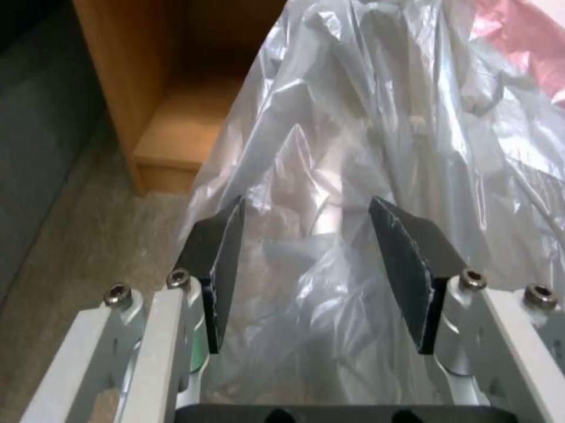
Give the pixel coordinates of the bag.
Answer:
(353, 147)

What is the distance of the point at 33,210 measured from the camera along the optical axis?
40.1 cm

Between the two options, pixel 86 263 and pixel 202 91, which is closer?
pixel 86 263

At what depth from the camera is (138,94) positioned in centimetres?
43.0

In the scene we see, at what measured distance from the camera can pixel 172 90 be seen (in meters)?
0.51

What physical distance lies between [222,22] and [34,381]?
534 millimetres

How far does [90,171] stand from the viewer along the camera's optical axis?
1.586ft

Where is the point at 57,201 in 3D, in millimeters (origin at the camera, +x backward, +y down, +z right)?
(-448, -12, -355)

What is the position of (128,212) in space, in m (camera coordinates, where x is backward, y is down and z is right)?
(-0.451, 0.001, -0.244)

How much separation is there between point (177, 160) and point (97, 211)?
0.488 ft

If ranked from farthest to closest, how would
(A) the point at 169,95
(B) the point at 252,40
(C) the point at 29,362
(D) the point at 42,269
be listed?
(B) the point at 252,40, (A) the point at 169,95, (D) the point at 42,269, (C) the point at 29,362

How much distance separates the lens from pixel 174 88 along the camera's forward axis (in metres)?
0.52

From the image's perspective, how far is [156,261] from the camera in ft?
1.35

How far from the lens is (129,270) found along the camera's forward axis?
0.40 meters

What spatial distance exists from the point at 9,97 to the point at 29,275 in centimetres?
17.7

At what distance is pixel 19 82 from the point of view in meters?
0.37

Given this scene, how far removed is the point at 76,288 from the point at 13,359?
8.3 centimetres

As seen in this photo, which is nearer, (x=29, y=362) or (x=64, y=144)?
(x=29, y=362)
